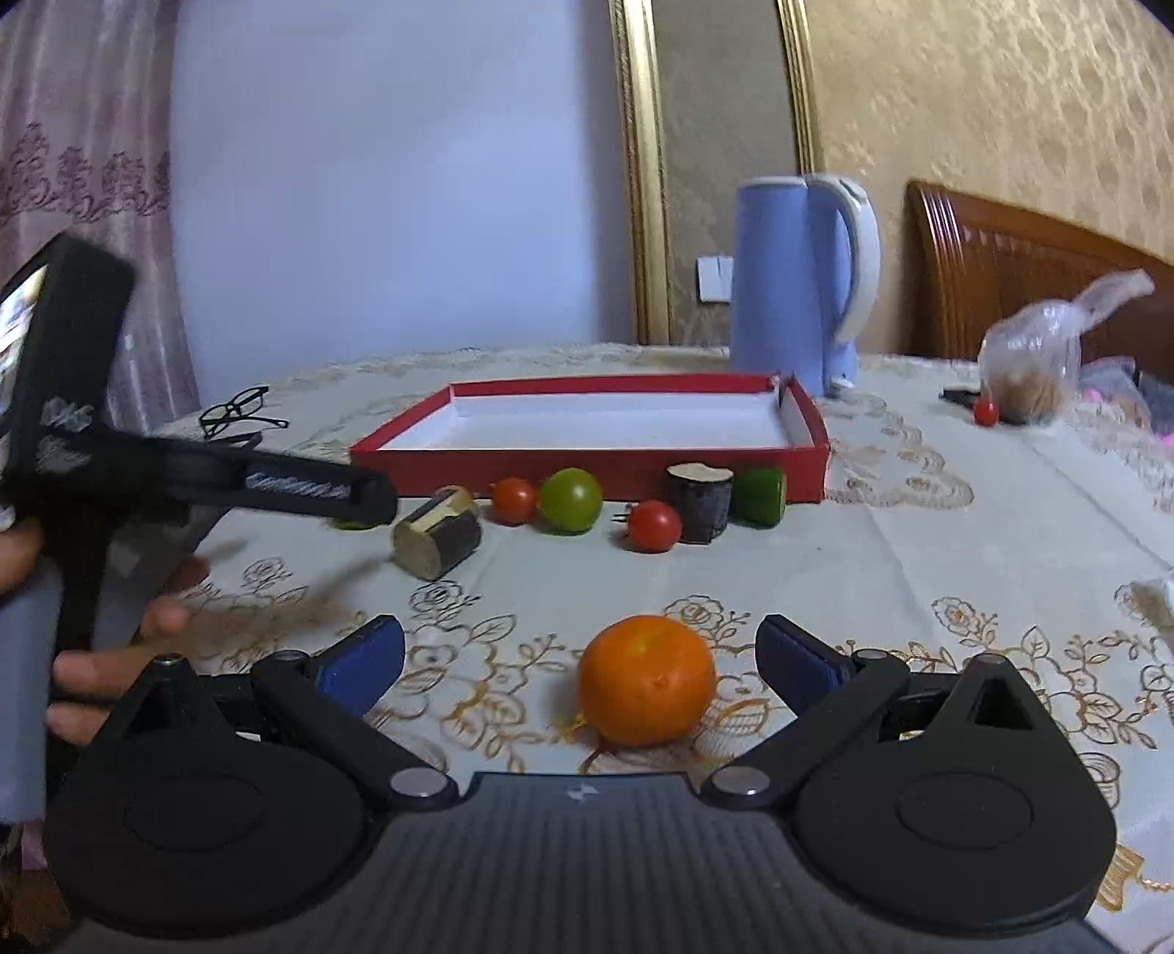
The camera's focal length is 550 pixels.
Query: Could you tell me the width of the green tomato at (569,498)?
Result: ~3.4 centimetres
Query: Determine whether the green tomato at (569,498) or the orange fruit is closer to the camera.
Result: the orange fruit
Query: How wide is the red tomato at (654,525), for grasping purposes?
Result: ~2.7 centimetres
